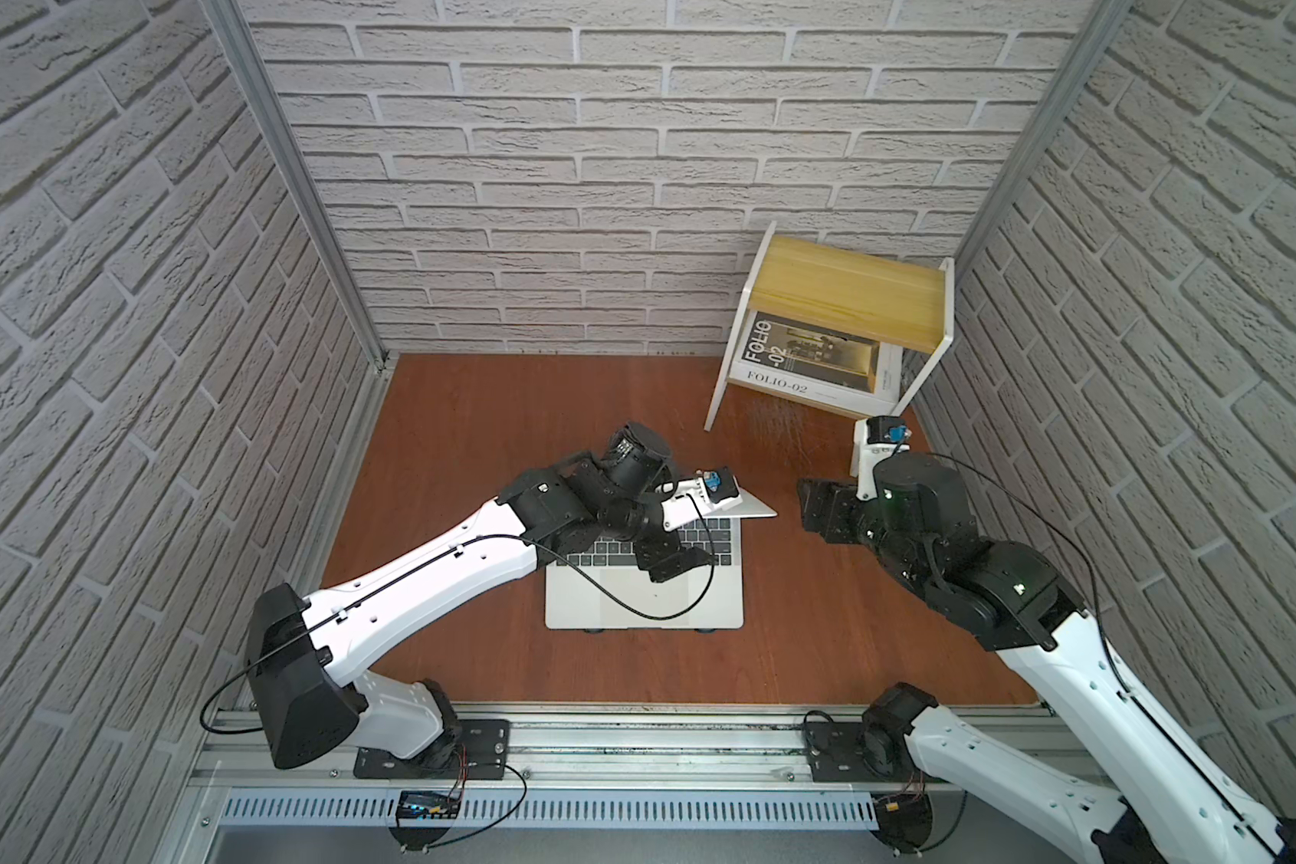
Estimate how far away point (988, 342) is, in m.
1.006
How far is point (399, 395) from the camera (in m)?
1.165
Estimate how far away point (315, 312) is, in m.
1.022
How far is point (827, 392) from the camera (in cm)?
91.7
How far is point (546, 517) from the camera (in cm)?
49.6
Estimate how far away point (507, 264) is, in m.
1.084
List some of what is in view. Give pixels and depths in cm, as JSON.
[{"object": "right round black circuit board", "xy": [900, 816], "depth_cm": 72.6}, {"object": "Folio 02 book", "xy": [782, 352], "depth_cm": 96.2}]
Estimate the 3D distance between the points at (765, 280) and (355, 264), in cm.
77.5
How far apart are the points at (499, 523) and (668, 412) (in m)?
0.691
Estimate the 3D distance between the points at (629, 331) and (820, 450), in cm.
46.8
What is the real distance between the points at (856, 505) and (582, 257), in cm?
69.6
